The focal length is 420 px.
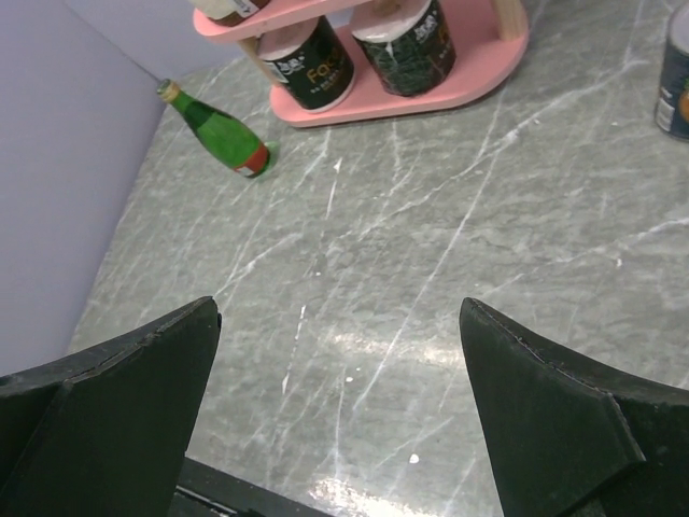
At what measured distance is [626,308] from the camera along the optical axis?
0.365 metres

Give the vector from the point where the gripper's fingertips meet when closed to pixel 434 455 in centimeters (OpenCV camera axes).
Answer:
(8.2, 16.9, 24.7)

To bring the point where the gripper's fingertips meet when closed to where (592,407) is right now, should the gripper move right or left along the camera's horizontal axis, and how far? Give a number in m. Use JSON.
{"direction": "right", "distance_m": 0.043}

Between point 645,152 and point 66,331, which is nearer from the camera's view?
point 645,152

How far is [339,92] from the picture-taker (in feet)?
1.929

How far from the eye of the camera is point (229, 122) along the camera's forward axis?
0.605 meters

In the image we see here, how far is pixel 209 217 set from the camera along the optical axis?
2.282ft

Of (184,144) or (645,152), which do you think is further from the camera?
(184,144)

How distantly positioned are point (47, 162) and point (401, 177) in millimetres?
654

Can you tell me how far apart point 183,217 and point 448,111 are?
47.4 cm

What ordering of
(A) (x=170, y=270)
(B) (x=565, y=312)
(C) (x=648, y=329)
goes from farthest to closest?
(A) (x=170, y=270)
(B) (x=565, y=312)
(C) (x=648, y=329)

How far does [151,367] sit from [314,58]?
1.698 ft

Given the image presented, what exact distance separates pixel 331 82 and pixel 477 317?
0.513 metres

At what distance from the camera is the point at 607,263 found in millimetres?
386

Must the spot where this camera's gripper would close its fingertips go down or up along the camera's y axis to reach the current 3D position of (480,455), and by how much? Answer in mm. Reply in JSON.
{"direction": "down", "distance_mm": 160}

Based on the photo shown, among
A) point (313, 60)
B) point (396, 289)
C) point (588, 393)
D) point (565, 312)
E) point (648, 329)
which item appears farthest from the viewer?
point (313, 60)

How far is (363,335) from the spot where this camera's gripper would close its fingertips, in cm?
33.8

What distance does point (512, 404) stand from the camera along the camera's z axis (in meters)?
0.100

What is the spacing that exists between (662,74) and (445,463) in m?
0.392

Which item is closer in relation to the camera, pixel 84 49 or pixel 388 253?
pixel 388 253

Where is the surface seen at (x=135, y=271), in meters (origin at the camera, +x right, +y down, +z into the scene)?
(-0.385, 0.027, 0.743)

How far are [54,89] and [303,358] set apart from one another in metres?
0.696

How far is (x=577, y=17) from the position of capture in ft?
1.638

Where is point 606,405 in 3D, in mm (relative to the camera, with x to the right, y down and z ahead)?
(38, 22, 62)

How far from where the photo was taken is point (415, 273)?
0.478 metres

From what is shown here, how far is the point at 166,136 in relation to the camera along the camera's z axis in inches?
34.17

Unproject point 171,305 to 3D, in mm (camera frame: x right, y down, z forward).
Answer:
(-284, 77, 660)
